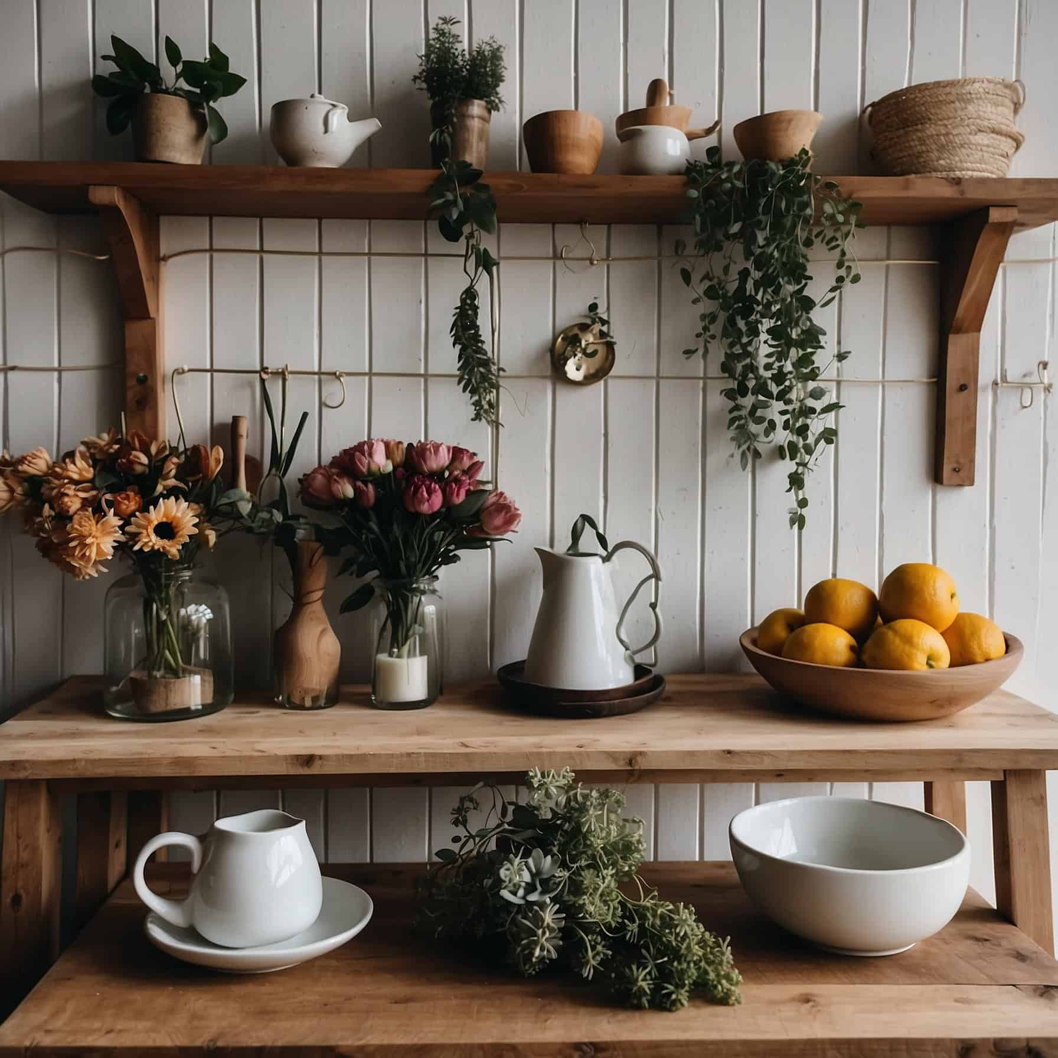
| the wooden bowl on shelf at (882,685) z distance from camera | 1.5 m |
| width across the pink tulip bouquet at (407,518) | 0.2 m |
| the white saucer at (278,954) depth from viewpoint | 1.4 m |
| approx. length of the wooden bowl with lemon at (882,647) | 0.3 m |
| sensor-to-pink tulip bouquet at (407,518) distance | 1.5 m |
| the large white ceramic bowl at (851,871) actual length | 0.2 m |
